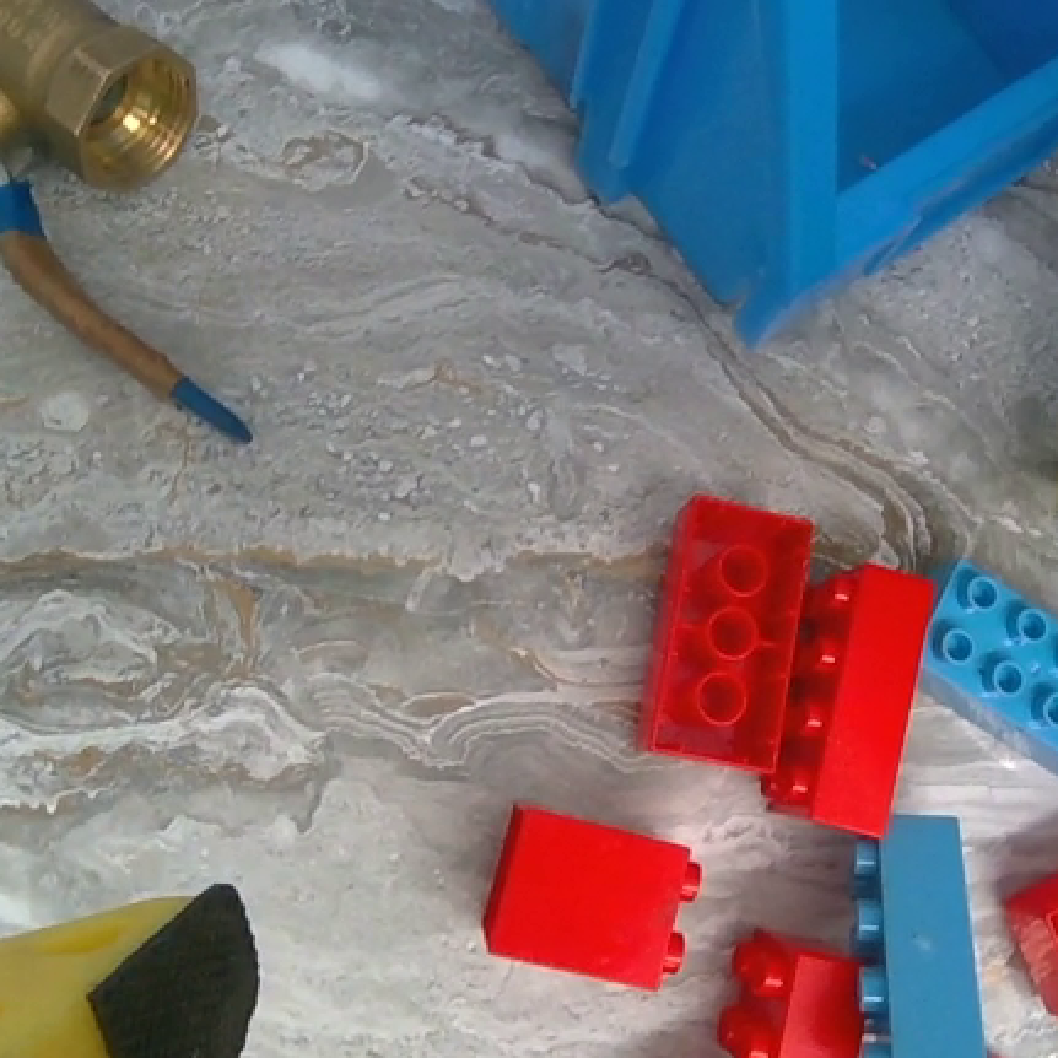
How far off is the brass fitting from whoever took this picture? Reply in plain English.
Roughly 21.2 centimeters from the viewpoint.
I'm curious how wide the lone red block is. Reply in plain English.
roughly 4.2 centimeters
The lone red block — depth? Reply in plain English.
Roughly 21.0 centimeters.
